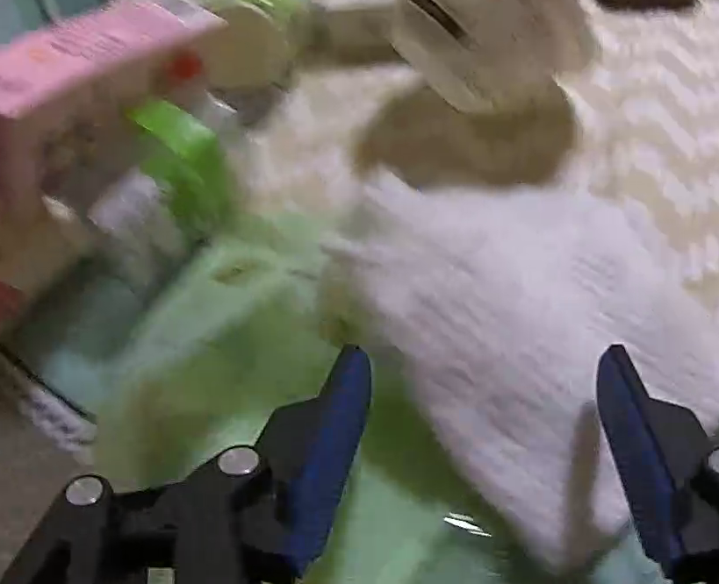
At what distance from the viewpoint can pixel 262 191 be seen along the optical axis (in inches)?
8.89

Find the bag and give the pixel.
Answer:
[242,353]

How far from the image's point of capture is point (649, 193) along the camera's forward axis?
18.3cm

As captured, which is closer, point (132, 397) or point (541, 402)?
point (541, 402)

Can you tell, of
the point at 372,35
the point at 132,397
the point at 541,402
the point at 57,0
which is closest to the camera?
the point at 541,402

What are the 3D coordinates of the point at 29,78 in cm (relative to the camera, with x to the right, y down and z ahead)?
(-11.7, -6.5, 14.8)

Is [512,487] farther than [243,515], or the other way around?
[512,487]

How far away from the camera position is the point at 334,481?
0.294 feet

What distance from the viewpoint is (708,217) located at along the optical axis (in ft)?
0.559

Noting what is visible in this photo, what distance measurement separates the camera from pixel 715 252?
16.1 cm

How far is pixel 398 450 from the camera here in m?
0.145

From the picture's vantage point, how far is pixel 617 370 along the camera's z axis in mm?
99

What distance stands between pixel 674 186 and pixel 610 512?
13.4 centimetres

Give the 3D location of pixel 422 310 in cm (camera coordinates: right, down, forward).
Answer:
(1.5, 0.4, 12.7)

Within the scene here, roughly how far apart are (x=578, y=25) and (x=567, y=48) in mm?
10

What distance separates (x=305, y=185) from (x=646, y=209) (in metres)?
0.137

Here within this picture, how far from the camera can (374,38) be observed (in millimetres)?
262

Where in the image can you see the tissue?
[532, 318]

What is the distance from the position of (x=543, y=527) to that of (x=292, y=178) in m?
0.168
